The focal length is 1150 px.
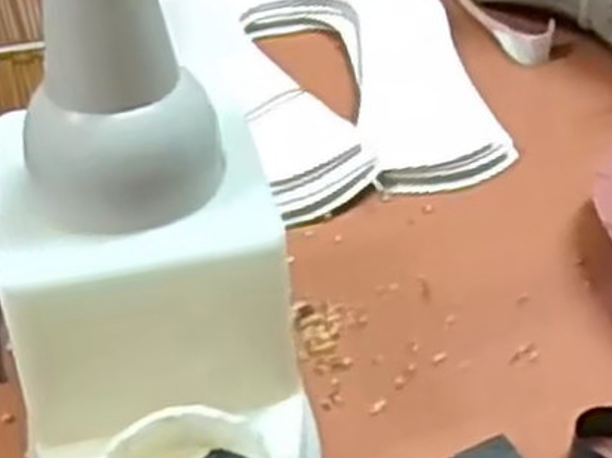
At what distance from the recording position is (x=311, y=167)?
0.576 meters

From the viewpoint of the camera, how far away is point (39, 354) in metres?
0.401

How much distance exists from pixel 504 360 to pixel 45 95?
0.226 metres

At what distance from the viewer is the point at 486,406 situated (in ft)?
1.560

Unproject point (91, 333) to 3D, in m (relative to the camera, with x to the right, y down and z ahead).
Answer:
(-0.074, 0.036, 0.401)

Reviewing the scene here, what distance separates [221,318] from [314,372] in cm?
9.4

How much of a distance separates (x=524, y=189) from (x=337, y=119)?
10.4 centimetres

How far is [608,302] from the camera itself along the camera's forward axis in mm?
520

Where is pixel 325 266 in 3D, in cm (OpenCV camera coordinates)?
(0.9, 1.8, 54.6)

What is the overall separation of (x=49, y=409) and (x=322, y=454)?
10.8cm

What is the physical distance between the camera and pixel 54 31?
0.379 m

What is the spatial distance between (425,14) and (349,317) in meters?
0.242

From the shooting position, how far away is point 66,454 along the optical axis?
41.8 cm

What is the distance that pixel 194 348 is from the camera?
41.4cm

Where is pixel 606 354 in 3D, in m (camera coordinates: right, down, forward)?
(0.131, 0.055, 0.494)

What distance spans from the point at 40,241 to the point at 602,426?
0.228 meters

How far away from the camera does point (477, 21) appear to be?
0.689 metres

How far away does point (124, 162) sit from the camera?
1.279ft
